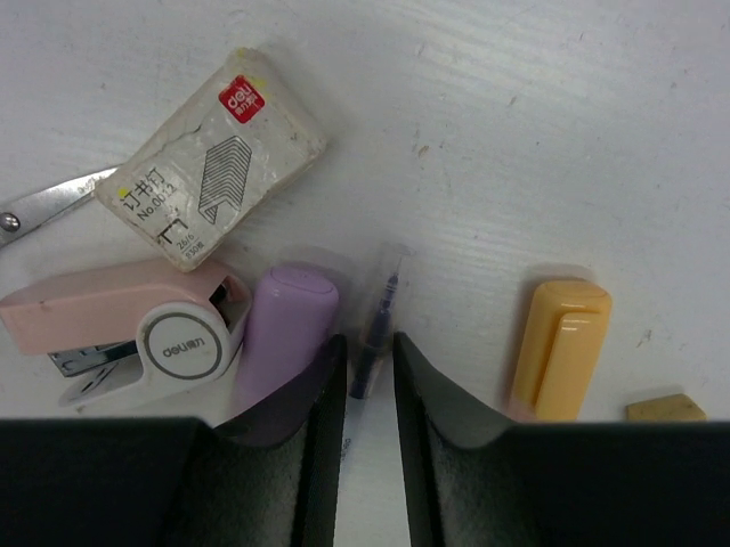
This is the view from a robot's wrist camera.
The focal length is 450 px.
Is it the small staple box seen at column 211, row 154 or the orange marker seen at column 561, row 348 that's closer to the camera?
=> The small staple box.
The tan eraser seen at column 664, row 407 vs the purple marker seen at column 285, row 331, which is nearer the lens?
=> The purple marker.
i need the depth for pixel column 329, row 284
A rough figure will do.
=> 13 cm.
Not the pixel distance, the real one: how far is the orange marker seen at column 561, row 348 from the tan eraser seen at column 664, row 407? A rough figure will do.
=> 6 cm.
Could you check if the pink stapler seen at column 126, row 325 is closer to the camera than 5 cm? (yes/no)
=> No.
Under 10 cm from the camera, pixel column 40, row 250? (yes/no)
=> No.
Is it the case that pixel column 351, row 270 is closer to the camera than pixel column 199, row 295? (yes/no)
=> No.
